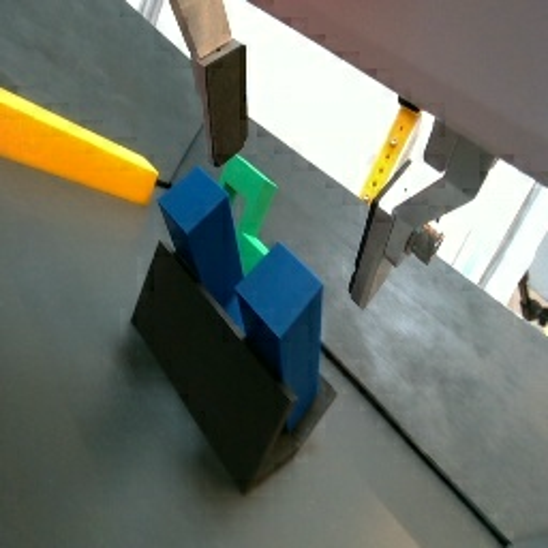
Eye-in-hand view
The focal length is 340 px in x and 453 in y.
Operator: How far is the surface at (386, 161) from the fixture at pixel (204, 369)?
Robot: Close to 46.7 cm.
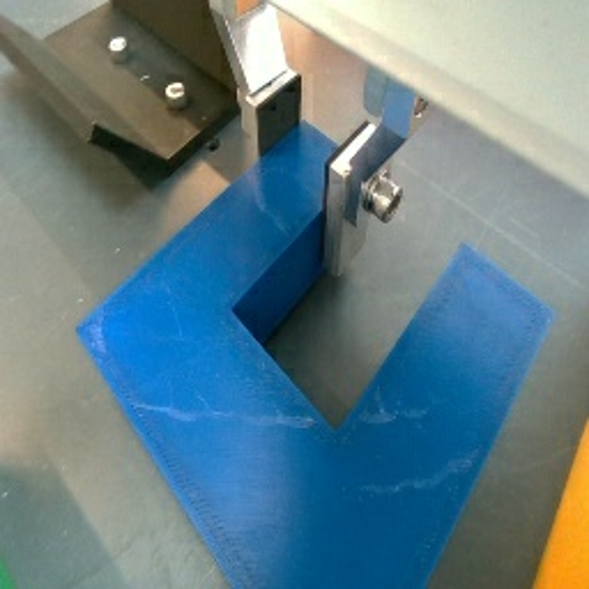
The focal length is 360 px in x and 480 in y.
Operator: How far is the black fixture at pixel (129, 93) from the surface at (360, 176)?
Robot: Close to 14.4 cm.
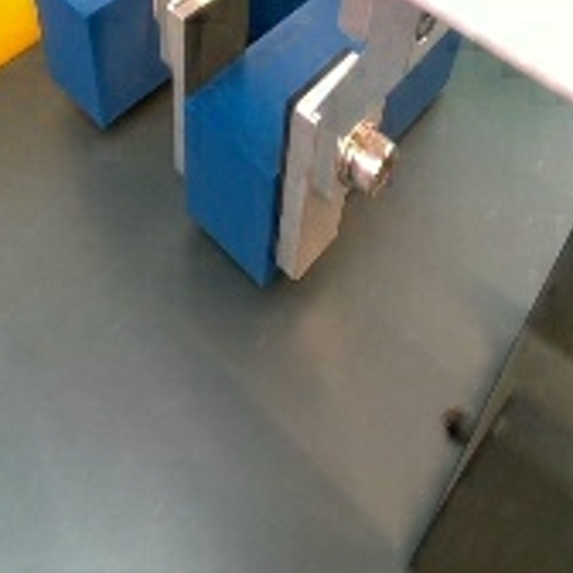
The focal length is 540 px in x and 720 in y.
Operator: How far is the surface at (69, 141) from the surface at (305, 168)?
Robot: Close to 9.3 cm.
